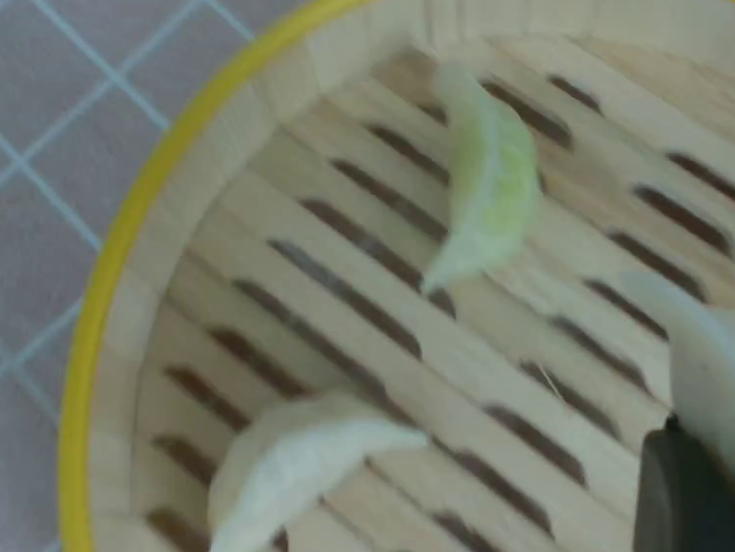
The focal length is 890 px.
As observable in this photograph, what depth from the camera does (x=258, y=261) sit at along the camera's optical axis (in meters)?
0.246

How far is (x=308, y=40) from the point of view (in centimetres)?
23.4

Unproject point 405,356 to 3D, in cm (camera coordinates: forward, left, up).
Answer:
(23.2, -1.0, -2.1)

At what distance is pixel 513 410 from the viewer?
0.741ft

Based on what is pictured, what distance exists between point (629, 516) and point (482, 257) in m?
0.074

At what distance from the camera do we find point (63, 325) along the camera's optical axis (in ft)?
0.880

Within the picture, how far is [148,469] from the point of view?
23.1 cm

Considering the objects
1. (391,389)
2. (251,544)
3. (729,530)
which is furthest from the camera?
(391,389)

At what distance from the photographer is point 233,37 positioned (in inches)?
11.53

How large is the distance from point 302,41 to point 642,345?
0.118 metres

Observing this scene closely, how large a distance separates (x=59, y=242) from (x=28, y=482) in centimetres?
7.1

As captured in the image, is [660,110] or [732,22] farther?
[660,110]

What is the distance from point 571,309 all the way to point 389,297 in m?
0.048

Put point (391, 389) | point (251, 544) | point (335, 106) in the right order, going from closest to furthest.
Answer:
point (251, 544) → point (391, 389) → point (335, 106)

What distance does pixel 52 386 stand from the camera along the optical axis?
10.36 inches

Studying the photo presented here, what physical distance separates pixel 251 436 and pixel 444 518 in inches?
2.04

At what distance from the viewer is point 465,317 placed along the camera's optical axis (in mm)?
234

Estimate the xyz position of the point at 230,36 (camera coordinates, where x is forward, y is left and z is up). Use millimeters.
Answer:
(293, 44, 78)

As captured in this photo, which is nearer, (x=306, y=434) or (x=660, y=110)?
(x=306, y=434)

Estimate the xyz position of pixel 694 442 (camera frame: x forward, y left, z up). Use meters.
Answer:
(0.102, -0.038, -0.019)

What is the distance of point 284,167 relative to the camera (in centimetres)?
25.3

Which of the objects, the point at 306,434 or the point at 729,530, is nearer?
the point at 729,530

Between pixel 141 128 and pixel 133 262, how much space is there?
0.072 meters
